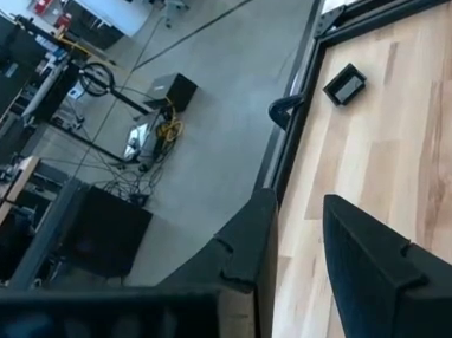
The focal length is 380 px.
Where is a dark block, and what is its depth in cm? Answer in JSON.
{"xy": [174, 88], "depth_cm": 328.7}
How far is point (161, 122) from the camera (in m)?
3.314
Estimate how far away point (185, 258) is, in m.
2.235
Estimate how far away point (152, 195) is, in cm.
294.8
